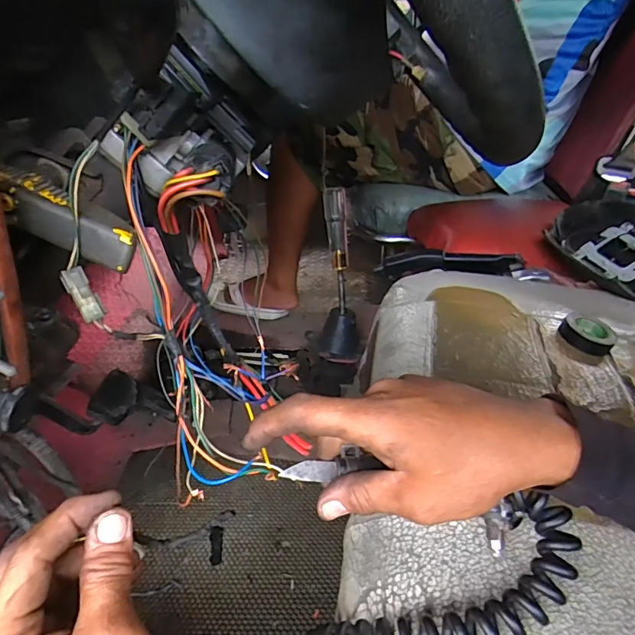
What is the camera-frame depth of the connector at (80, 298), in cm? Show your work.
Edge pixels: (68, 268), (97, 322)
Physical span across the line of sight: about 3.8 cm
Span in pixels = sqrt((97 - 68)^2 + (322 - 268)^2) = 61 px
Focal length: about 450 px
Depth = focal length * physical span / span in pixels = 450 * 3.8 / 61 = 28.0 cm
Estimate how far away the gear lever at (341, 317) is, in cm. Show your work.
Edge pixels: (339, 187), (339, 363)
Physical span across the line of sight: about 33.5 cm
Span in pixels = 363 - 187 = 176 px
Depth = focal length * physical span / span in pixels = 450 * 33.5 / 176 = 85.7 cm
